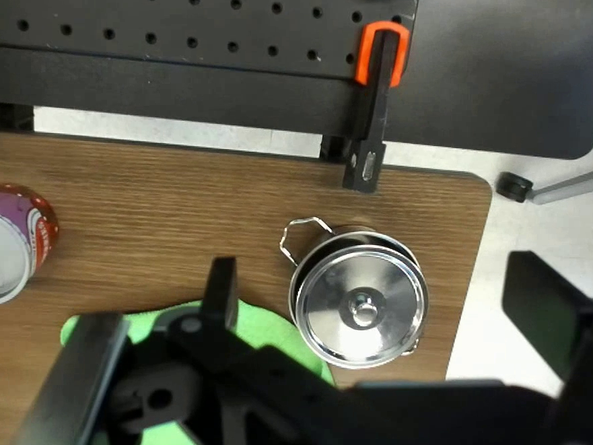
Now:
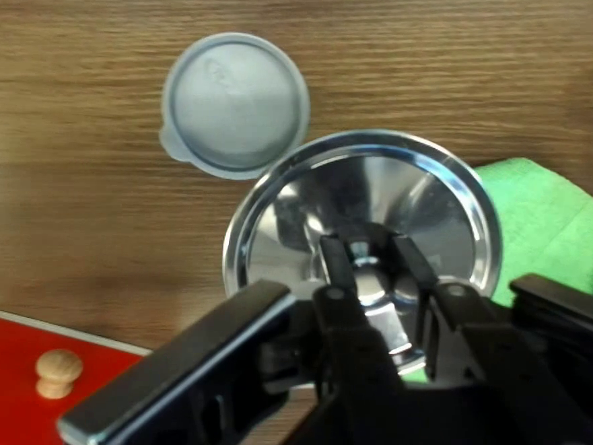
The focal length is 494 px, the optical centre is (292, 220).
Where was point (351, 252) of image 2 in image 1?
moved
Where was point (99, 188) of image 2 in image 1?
out of view
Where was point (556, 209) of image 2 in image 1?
[266, 334]
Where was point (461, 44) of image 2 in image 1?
[188, 210]
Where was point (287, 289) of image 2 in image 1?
moved
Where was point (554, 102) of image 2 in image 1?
[263, 256]
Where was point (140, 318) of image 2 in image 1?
out of view
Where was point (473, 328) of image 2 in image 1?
on the gripper
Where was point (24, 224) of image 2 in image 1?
out of view
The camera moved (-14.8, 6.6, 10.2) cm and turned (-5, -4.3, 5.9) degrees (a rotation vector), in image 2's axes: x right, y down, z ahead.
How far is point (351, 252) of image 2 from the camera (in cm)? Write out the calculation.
Match in image 1: it moved, so can't triangulate
Depth ≈ 16.8 cm
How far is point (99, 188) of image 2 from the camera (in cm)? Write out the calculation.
Match in image 1: out of view, so can't triangulate
Depth ≈ 29.6 cm
